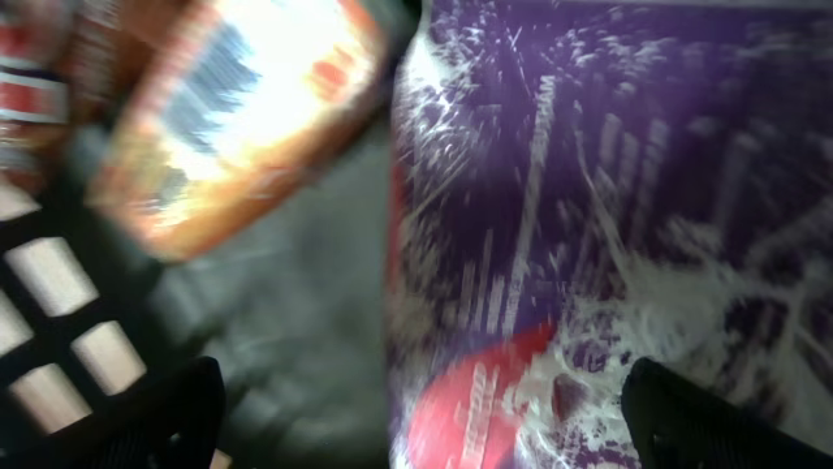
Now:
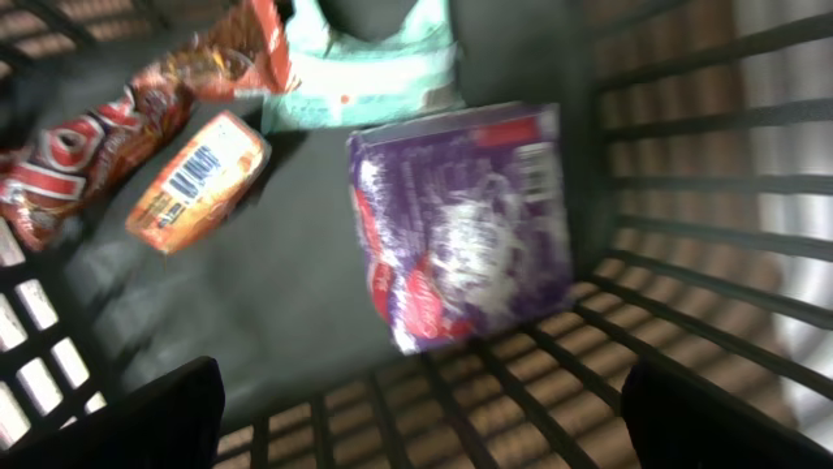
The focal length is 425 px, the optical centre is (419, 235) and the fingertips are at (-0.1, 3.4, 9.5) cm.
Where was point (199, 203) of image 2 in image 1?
[227, 171]
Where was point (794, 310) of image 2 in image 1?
out of view
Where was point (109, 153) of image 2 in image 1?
[102, 27]
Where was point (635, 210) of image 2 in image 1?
out of view
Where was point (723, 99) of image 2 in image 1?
out of view
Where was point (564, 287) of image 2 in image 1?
out of view
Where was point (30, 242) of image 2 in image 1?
[21, 188]
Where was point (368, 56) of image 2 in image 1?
out of view
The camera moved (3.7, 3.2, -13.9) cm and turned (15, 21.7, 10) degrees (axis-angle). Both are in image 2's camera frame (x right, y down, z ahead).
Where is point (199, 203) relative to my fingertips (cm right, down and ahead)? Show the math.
In image 1: (227, 171)
Lens distortion: small
Corrected for the turn = (227, 171) rotated by (-15, -21.7, -10) degrees = (-24, 344)
Disparity in x = -24 − 199 = -223 px
Pixels from centre = -24 − 419 = -443 px
Depth = (focal length × move right − pixels from centre × move ahead) ÷ disparity = (425 × 3.7 − (-443) × (-13.9)) ÷ (-223) = (1572.5 − 6157.7) ÷ (-223) = -4585.2 ÷ (-223) = 20.6 cm
Right of the camera = (x − centre x) × depth ÷ focal length = (199 − 419) × 20.6 ÷ 425 = -10.7 cm
Down from the camera = (y − centre y) × depth ÷ focal length = (203 − 235) × 20.6 ÷ 425 = -1.6 cm
From the fingertips = (right, down, depth) − fingertips = (-10.7, -1.6, 20.6) − (-0.1, 3.4, 9.5) = (-10.6, -5.0, 11.1) cm
Would the fingertips close on that exact spot? no
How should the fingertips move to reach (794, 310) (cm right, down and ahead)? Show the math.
In image 1: out of view, so can't triangulate
Estimated depth ≈ 20.1 cm
Right of the camera ≈ 18.0 cm
Down from the camera ≈ 3.6 cm
From the fingertips = (right, down, depth) − fingertips = (18.0, 3.6, 20.1) − (-0.1, 3.4, 9.5) = (18.1, 0.2, 10.6) cm
Would the fingertips close on that exact spot? no
